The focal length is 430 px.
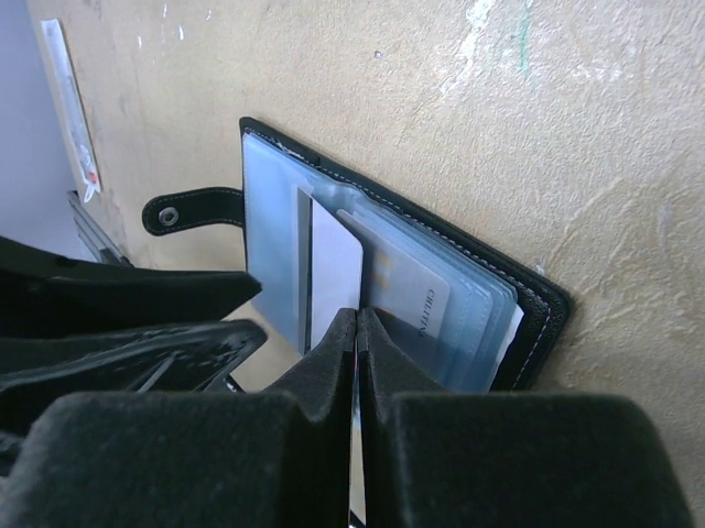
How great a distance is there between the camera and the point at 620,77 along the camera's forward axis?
0.09 m

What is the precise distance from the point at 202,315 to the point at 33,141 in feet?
2.01

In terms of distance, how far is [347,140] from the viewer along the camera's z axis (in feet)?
0.50

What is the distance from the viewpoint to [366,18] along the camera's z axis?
130 mm

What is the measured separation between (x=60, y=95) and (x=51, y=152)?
0.573 ft

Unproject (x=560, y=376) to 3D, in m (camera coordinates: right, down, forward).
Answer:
(0.053, 0.028, 0.114)

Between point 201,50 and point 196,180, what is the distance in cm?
8.0

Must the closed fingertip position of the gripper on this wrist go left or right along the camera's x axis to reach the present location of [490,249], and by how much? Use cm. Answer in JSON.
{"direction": "right", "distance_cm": 3.7}

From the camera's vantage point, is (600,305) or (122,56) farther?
(122,56)

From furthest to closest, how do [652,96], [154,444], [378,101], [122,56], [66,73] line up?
[66,73]
[122,56]
[378,101]
[652,96]
[154,444]

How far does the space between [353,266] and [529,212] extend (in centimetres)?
6.2

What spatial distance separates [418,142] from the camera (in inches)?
5.07

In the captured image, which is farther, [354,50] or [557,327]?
[354,50]

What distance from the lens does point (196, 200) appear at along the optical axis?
20.3 centimetres

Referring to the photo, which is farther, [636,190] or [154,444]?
[636,190]

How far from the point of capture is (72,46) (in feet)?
1.37

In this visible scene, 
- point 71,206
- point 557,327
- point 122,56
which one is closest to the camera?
point 557,327

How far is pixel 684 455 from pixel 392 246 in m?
0.09

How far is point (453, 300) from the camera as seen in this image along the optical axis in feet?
0.40

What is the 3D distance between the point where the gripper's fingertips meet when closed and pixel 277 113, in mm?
93

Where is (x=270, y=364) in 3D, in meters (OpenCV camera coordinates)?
(-0.054, 0.058, 0.263)

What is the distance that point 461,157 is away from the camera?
4.68 inches

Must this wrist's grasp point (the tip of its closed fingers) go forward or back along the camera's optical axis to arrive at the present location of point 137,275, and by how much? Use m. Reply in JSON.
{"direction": "forward", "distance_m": 0.038}

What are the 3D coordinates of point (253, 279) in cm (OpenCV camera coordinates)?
(-5.0, 0.5, 20.5)

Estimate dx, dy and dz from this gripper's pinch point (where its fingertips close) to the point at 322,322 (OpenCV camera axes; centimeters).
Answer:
(-1.5, 0.6, 3.1)

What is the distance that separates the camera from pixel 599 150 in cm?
9.2

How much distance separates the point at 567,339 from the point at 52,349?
0.17 m
